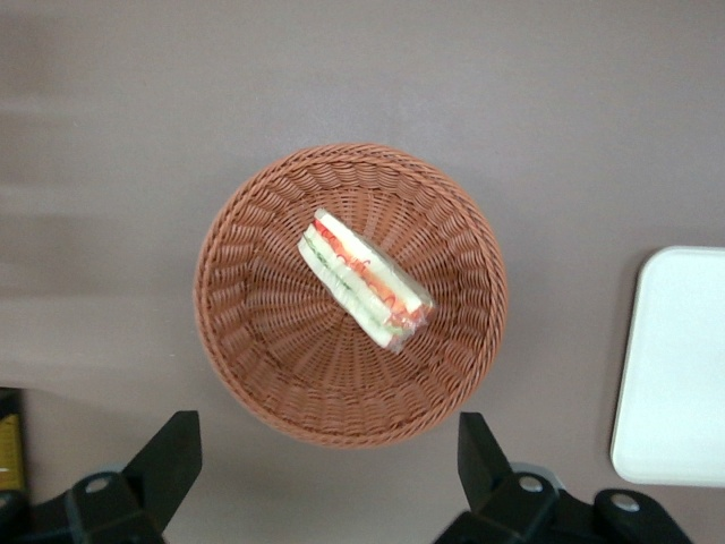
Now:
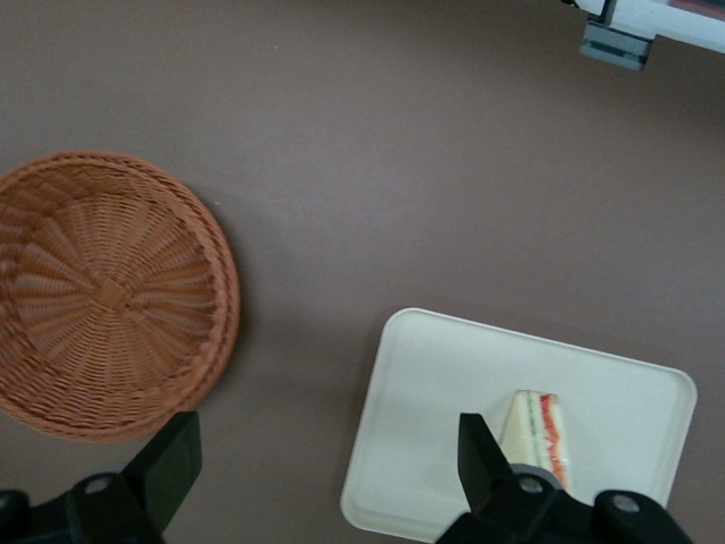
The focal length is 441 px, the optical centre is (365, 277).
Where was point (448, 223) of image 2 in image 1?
[700, 144]
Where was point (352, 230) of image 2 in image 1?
[592, 175]
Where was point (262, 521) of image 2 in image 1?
hidden
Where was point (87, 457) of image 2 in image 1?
[349, 457]
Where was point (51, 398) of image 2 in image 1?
[316, 410]
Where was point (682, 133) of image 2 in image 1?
out of view
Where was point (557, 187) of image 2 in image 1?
out of view
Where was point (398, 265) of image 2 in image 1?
[646, 204]
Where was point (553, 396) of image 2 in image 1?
out of view
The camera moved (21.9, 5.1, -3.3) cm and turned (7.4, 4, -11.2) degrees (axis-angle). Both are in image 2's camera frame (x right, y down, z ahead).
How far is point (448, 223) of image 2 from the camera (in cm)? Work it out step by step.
Match in image 1: (700, 144)
Lens distortion: small
With the camera's turn undone = (700, 144) rotated by (-7.4, -4, 11.2) degrees = (660, 268)
Shift in x = 660 - 448 = 212 px
Pixels from centre = 660 - 365 = 295 px
Depth = (focal length * move right - pixels from centre * move ahead) / shift = (441 * 21.9 - 295 * (-3.3)) / 212 = (9657.9 - (-973.5)) / 212 = 10631.4 / 212 = 50.1 cm
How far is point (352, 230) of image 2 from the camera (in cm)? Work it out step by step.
Match in image 1: (592, 175)
Lens distortion: small
With the camera's turn undone = (592, 175) rotated by (-7.4, -4, 11.2) degrees = (561, 276)
Shift in x = 561 - 352 = 209 px
Pixels from centre = 561 - 365 = 196 px
Depth = (focal length * move right - pixels from centre * move ahead) / shift = (441 * 21.9 - 196 * (-3.3)) / 209 = (9657.9 - (-646.8)) / 209 = 10304.7 / 209 = 49.3 cm
